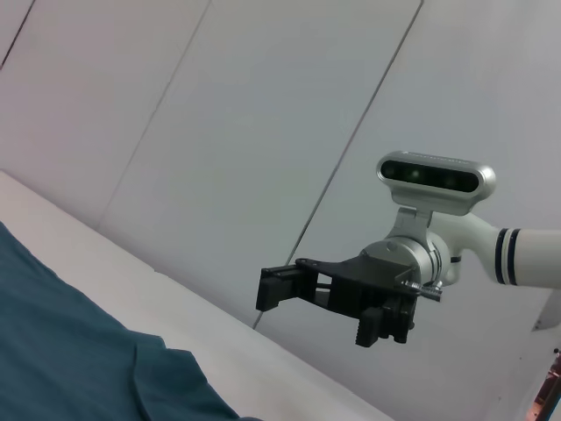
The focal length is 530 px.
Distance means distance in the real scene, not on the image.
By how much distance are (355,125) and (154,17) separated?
474mm

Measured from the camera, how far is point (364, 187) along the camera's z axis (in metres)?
0.906

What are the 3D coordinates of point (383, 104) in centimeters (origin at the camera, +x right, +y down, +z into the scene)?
(18.6, -18.8, 91.6)

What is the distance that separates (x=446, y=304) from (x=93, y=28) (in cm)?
87.4

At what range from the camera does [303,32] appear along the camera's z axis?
0.978 meters

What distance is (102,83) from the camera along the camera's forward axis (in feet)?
3.578

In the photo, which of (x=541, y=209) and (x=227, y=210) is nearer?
(x=541, y=209)

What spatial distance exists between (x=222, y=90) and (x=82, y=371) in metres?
0.674

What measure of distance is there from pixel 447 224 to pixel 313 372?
37.5cm

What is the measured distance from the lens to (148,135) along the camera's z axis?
104.4cm

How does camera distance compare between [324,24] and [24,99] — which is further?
[24,99]

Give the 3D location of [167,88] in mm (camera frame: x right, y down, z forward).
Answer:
(-208, -247, 1047)

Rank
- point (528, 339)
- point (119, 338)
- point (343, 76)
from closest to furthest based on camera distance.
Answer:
1. point (119, 338)
2. point (528, 339)
3. point (343, 76)

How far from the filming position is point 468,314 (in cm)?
83.2

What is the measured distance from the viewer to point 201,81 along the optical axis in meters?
1.026

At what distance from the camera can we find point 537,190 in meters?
0.829

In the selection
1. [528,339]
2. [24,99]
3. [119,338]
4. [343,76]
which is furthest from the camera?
[24,99]

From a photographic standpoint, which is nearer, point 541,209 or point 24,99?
point 541,209

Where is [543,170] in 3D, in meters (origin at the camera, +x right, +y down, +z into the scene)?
(0.415, -0.068, 0.831)

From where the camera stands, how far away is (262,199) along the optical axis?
956mm

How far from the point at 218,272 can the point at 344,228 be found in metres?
0.239

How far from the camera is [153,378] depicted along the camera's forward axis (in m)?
0.472

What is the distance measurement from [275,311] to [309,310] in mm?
61
